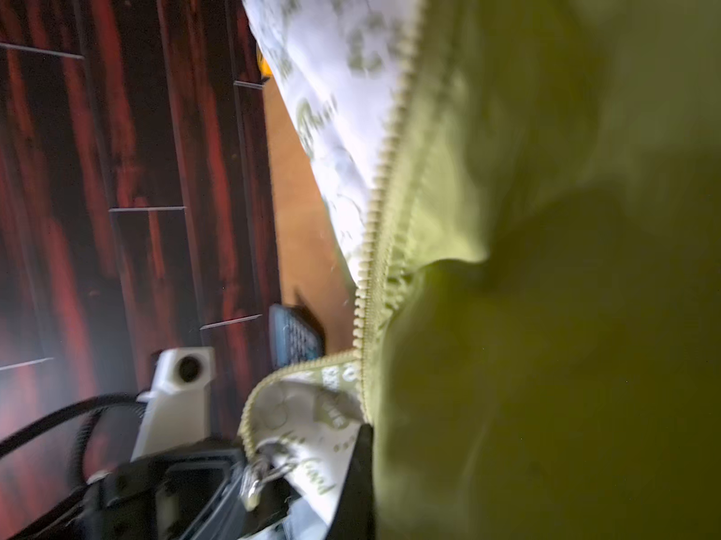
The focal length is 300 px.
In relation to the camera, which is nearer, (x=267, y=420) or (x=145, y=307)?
(x=267, y=420)

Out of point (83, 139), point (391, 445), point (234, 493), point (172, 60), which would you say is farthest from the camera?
point (172, 60)

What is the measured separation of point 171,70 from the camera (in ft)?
1.858

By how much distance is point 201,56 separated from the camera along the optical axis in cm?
58.5

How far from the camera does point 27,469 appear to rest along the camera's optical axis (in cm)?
53.8

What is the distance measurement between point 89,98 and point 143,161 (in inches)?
4.32

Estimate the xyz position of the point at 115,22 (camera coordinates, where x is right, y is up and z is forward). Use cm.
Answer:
(-41.1, 39.0, 52.5)

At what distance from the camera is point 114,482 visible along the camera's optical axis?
0.198 meters

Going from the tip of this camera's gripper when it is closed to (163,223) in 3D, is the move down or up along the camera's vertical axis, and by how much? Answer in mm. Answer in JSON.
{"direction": "up", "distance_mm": 131}

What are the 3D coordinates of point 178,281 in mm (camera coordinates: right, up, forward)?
(-353, -20, 609)

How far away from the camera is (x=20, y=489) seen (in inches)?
21.14

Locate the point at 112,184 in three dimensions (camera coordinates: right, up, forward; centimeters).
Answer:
(-43.1, 14.1, 54.8)

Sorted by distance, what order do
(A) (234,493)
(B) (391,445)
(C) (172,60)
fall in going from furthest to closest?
(C) (172,60), (A) (234,493), (B) (391,445)

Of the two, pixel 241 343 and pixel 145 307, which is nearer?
pixel 145 307

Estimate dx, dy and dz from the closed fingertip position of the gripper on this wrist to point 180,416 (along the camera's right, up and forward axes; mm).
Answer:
(-146, -60, 153)

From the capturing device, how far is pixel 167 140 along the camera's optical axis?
1.888ft

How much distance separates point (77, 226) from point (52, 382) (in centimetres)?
25.1

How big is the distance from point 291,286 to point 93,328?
0.354 m

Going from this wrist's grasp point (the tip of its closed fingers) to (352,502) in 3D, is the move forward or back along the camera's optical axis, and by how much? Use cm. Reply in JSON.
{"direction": "back", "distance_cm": 3.1}

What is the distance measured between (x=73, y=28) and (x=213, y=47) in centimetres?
20.1

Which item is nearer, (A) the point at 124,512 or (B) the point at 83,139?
(A) the point at 124,512

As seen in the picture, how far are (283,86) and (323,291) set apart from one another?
0.264m

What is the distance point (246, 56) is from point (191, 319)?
20.19 inches

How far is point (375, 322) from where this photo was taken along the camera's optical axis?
0.320 feet

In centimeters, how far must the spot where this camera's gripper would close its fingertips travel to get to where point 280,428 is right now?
11.4

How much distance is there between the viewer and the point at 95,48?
51.7 cm

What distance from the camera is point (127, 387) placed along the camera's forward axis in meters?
0.589
